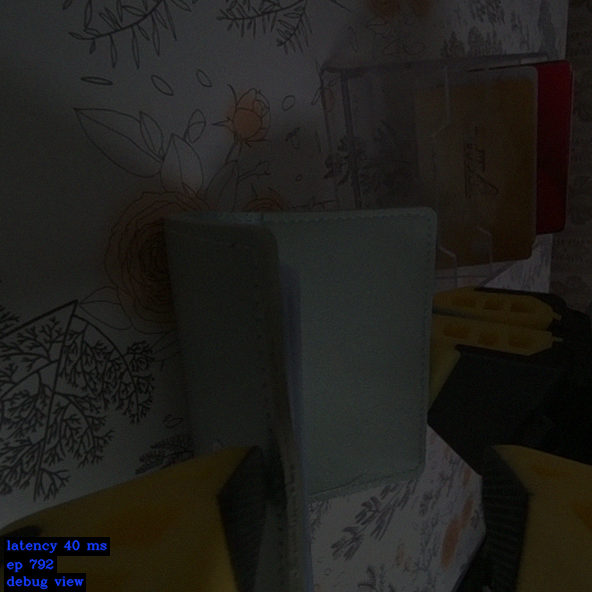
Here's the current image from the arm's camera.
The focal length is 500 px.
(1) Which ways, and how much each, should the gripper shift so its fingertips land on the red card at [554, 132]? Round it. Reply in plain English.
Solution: Estimate: 0.09 meters right, 0.03 meters up and 0.19 meters forward.
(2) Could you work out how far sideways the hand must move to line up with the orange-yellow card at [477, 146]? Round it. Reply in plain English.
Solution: 0.05 meters right, more or less.
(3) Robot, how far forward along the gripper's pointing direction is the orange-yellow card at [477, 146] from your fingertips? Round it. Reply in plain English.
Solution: Looks like 0.17 meters.
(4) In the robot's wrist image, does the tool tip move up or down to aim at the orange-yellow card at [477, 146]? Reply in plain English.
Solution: Up in the wrist-cam view.
